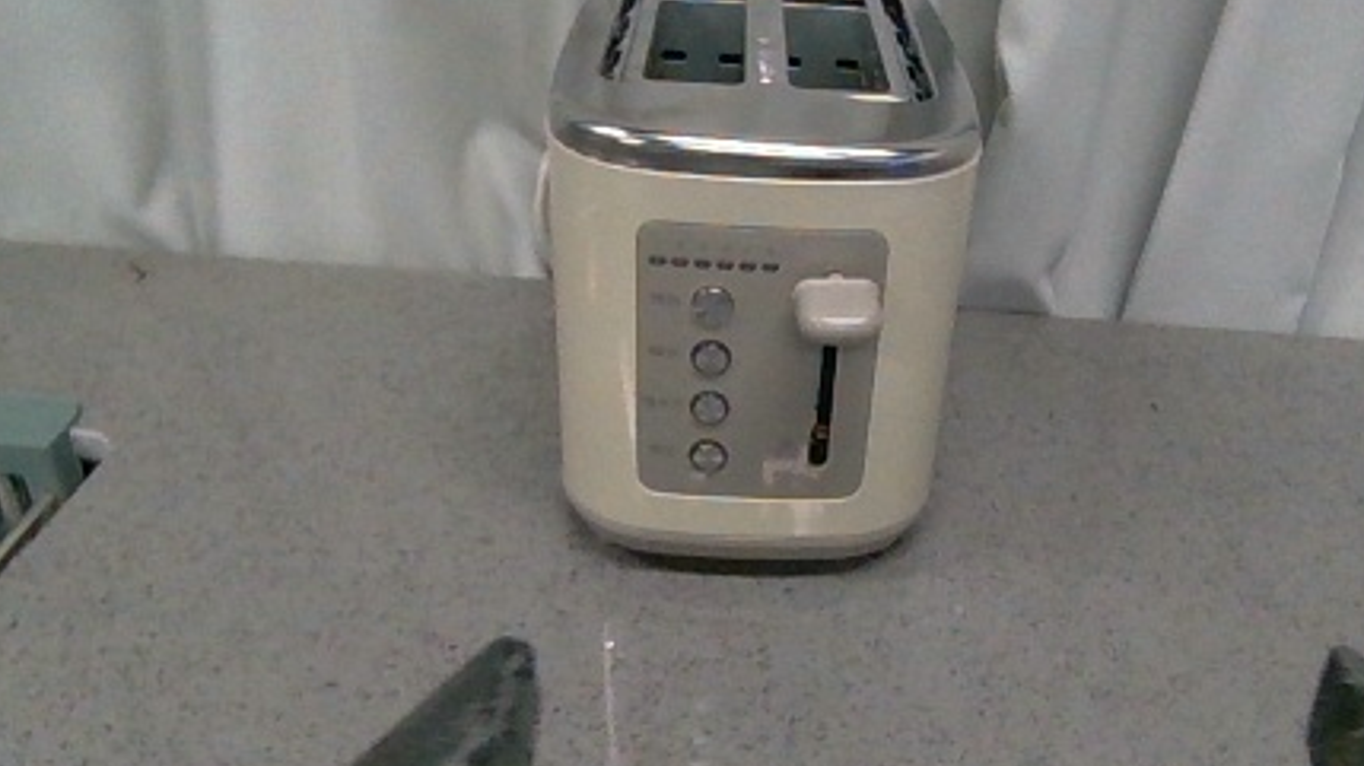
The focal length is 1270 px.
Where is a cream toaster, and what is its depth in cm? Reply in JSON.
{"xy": [701, 354], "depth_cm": 44.4}
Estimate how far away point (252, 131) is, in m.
0.69
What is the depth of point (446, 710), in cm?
8.7
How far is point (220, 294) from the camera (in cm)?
69.6
